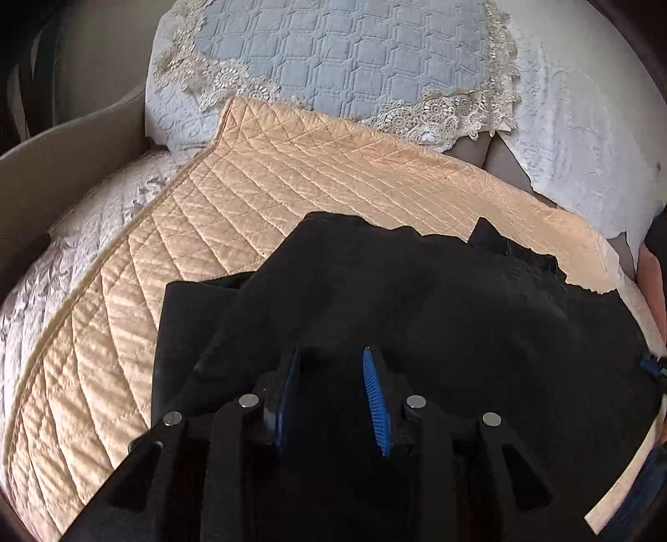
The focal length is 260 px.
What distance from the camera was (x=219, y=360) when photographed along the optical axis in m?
0.103

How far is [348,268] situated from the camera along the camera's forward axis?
156 millimetres

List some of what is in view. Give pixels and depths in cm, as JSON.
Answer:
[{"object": "peach quilt", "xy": [259, 196], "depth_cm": 23.9}]

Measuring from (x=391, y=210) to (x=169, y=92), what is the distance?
45.7 centimetres

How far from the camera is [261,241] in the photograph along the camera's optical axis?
7.46 inches

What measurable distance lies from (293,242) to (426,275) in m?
0.089

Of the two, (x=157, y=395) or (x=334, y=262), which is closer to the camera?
(x=157, y=395)

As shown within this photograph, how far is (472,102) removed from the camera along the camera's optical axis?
0.327 metres

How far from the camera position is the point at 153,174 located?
26.8cm

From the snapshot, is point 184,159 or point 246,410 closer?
point 246,410

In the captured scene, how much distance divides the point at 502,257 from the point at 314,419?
20.4 centimetres

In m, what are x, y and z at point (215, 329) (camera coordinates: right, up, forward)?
(-0.055, -0.022, 0.114)

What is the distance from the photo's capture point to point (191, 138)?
1.141ft

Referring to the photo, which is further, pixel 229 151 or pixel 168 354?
pixel 229 151

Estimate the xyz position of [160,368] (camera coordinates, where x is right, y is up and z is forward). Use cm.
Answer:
(-7.9, -3.9, 9.5)

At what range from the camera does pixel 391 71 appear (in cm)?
30.2

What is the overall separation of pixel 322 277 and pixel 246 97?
350 millimetres

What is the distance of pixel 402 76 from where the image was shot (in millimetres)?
305
